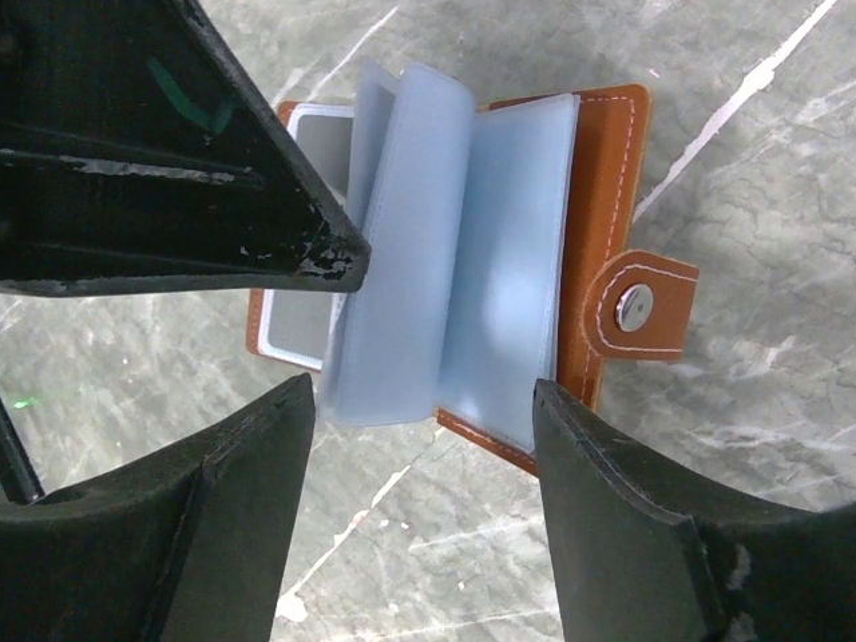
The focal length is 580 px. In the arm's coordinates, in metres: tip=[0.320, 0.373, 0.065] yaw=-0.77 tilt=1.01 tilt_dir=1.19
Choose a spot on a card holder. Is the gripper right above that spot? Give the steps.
Card holder: at (603, 270)
Going straight down, the gripper lands at: (463, 385)
Offset right in the picture ≈ 0.045 m
Offset up in the picture ≈ 0.030 m
Picture right, in the arm's axes = (cos(yaw), sin(yaw)) = (cos(-0.77), sin(-0.77)) = (0.718, -0.696)
Picture up, in the arm's axes = (-sin(yaw), cos(yaw)) = (0.696, 0.718)
Move = offset right * picture right + offset up * picture up = 0.045 * (0.718, -0.696) + 0.030 * (0.696, 0.718) = (0.053, -0.010) m
New position = tip + move = (0.320, 0.373) + (0.053, -0.010) = (0.373, 0.363) m
Distance to move = sqrt(0.053^2 + (-0.010)^2) = 0.054 m
Lined up (within 0.02 m)? 0.054 >= 0.02, so no
